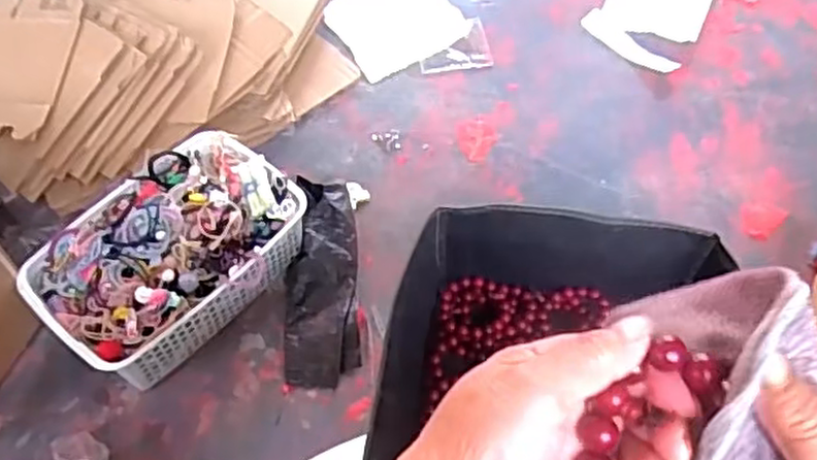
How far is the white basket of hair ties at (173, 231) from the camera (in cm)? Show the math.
Endpoints: (68, 347), (277, 167)
Physical span ≈ 32.0 cm
Span in the image = sqrt((277 - 68)^2 + (347 - 167)^2) = 276 px
Focal length ≈ 740 px
Depth = focal length * physical span / span in the image = 740 * 32.0 / 276 = 85.8 cm
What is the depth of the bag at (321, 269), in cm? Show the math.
Endpoints: (323, 183), (323, 388)
Physical span ≈ 24.9 cm
Span in the image = 388 - 183 = 205 px
Depth = focal length * physical span / span in the image = 740 * 24.9 / 205 = 89.9 cm
